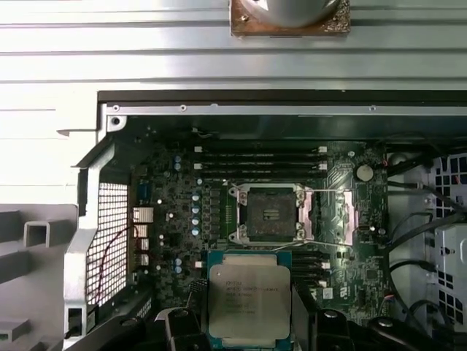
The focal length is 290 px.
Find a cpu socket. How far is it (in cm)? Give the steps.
Location: (273, 211)
Endpoints: (237, 214), (309, 214)
Apparent span = 309 − 237 = 72 px
Real span ≈ 8.5 cm
Distance from the camera = focal length × real span / apparent span = 290 × 8.5 / 72 = 34.2 cm
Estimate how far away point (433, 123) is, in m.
0.254
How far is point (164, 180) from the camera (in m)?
0.360
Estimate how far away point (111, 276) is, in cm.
27.3
